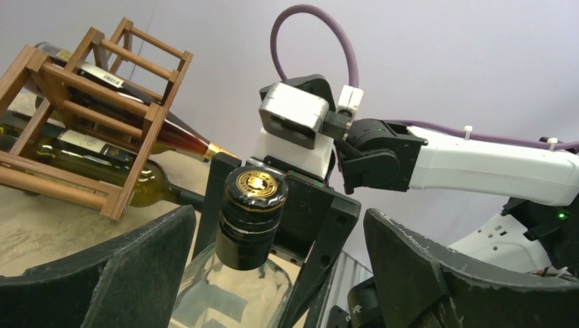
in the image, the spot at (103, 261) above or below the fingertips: Below
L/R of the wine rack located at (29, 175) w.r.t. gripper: Left
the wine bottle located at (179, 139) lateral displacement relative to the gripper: 18.2 centimeters left
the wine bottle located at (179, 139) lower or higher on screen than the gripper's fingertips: Higher
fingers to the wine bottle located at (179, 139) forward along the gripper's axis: 27.8 centimeters
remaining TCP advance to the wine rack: 8.1 centimeters
